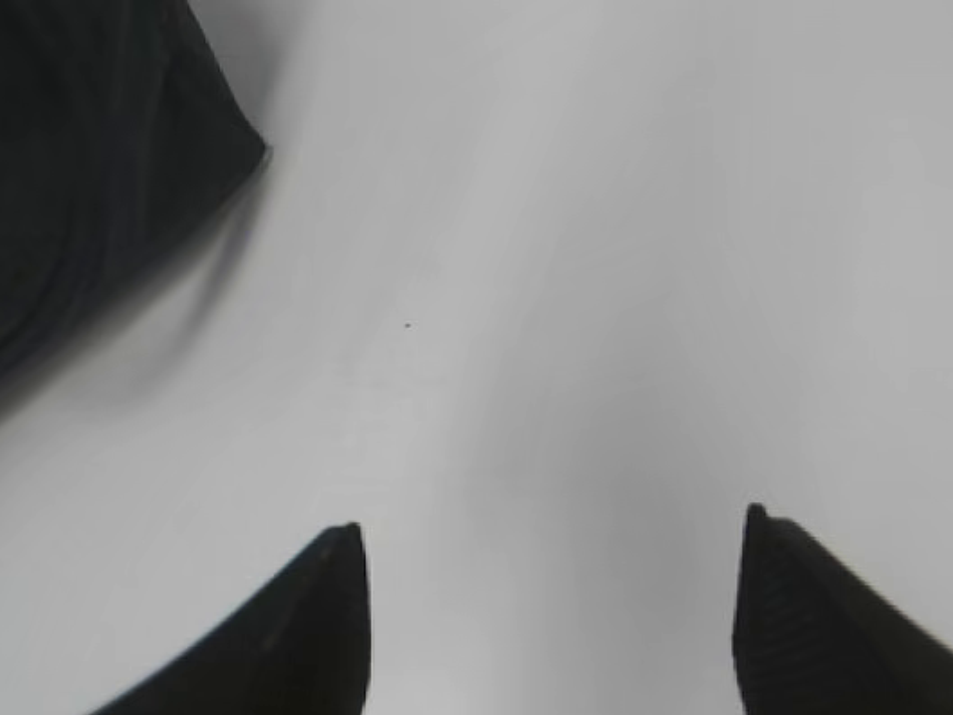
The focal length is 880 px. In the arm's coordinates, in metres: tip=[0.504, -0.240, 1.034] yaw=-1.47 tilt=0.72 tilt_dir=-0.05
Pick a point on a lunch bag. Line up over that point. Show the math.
Lunch bag: pixel (94, 162)
Spot straight below the gripper: (468, 635)
Offset right in the image ≈ -0.136 m
Offset up in the image ≈ 0.159 m
Image right, in the arm's axes = (cos(yaw), sin(yaw)) = (cos(-1.47), sin(-1.47)) = (0.101, -0.995)
Image up, in the arm's axes = (-sin(yaw), cos(yaw)) = (0.995, 0.101)
Move = offset right × image right + offset up × image up = -0.136 × (0.101, -0.995) + 0.159 × (0.995, 0.101) = (0.144, 0.151) m
Goal = tip + move = (0.504, -0.240) + (0.144, 0.151) = (0.648, -0.089) m
Length of the move = √(0.144² + 0.151²) = 0.209 m
Lined up before the move (within 0.02 m)? 0.209 ≥ 0.02, so no
